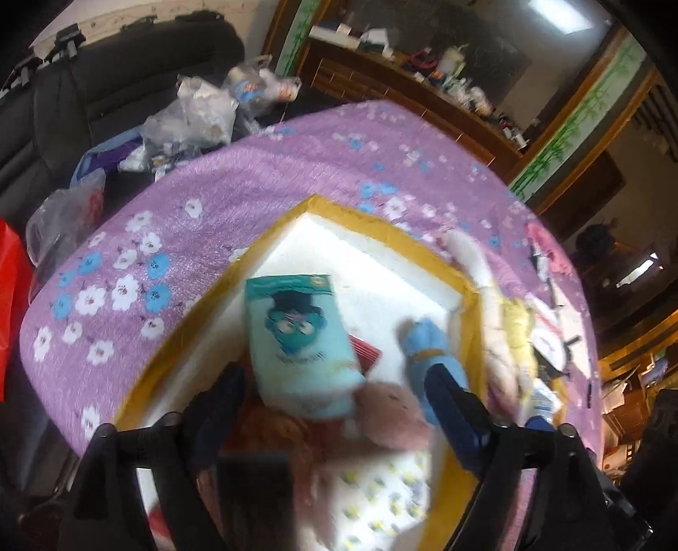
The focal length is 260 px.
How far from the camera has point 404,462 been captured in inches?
4.71

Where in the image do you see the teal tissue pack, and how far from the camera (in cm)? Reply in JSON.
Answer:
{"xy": [297, 336], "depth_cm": 13.3}

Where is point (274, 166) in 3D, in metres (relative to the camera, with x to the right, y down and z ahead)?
(-0.069, -0.119, 0.262)

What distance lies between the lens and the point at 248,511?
0.228 ft

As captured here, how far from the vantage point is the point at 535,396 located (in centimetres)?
22.9

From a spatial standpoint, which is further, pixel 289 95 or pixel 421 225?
pixel 289 95

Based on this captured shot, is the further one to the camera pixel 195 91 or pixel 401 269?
pixel 195 91

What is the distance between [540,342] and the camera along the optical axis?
0.722ft

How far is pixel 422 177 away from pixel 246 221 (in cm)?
32.5

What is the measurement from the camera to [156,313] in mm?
149

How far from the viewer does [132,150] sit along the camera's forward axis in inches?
22.69

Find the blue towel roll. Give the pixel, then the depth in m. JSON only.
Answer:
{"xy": [425, 340], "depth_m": 0.193}

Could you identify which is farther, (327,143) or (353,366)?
(327,143)

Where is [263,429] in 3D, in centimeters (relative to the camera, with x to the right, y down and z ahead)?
(-3.7, 7.5, 10.9)

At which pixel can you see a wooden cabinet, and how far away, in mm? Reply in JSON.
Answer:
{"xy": [404, 83], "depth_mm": 950}

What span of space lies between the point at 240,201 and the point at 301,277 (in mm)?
122

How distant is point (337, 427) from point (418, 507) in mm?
77

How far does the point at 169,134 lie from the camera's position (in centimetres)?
59.0

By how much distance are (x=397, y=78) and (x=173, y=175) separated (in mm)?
1177

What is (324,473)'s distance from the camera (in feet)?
0.321

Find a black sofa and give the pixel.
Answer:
(105, 92)
